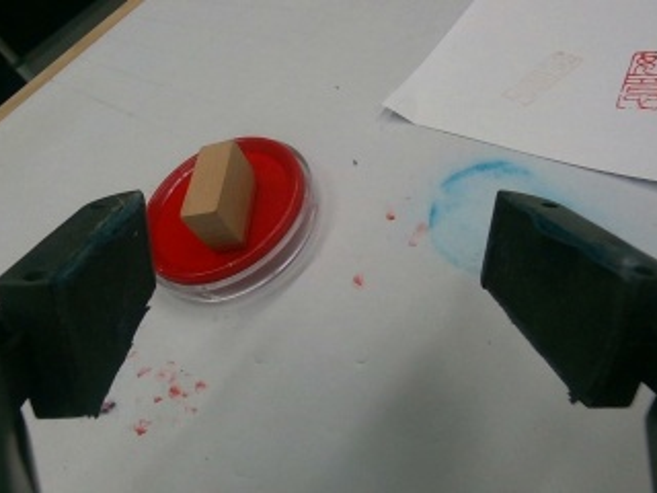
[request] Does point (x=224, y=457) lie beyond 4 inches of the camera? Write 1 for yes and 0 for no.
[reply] 1
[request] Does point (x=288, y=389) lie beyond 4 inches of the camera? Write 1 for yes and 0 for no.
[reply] 1
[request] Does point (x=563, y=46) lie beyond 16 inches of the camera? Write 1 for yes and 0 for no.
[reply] 0
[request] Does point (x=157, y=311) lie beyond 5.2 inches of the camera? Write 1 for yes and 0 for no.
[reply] 1
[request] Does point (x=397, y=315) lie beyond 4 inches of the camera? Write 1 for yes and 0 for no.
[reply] 1
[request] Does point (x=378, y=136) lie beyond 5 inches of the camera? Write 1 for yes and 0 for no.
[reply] 1
